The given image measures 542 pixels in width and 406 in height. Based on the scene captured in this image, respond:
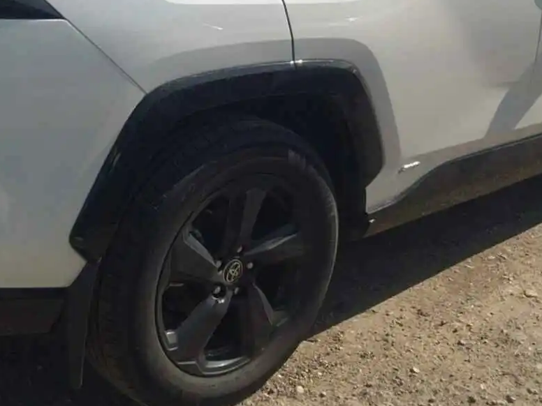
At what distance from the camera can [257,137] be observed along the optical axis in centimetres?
265

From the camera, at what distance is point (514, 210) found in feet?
14.5

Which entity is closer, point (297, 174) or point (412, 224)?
point (297, 174)

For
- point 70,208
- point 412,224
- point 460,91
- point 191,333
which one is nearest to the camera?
point 70,208

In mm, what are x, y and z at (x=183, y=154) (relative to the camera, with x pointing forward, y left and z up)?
(2501, 209, 116)

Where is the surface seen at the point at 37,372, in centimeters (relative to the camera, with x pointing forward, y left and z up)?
(306, 67, -48)

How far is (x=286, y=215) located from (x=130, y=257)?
59 cm

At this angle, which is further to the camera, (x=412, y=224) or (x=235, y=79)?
(x=412, y=224)

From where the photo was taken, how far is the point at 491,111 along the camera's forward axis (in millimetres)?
3393

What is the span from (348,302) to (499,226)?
0.95 metres

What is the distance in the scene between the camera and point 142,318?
2553mm

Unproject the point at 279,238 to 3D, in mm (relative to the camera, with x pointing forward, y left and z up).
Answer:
(2858, -21, -95)

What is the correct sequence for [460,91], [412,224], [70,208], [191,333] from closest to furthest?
[70,208], [191,333], [460,91], [412,224]

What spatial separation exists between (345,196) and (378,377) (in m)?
0.54

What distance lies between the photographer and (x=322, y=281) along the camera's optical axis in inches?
120

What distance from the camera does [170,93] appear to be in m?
2.37

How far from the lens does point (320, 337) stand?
3.36 m

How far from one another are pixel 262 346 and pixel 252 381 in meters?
0.10

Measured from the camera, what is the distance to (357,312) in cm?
353

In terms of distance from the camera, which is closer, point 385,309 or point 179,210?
point 179,210

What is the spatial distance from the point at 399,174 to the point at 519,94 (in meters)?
0.62

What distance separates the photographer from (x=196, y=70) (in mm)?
2410

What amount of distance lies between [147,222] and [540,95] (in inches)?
67.2
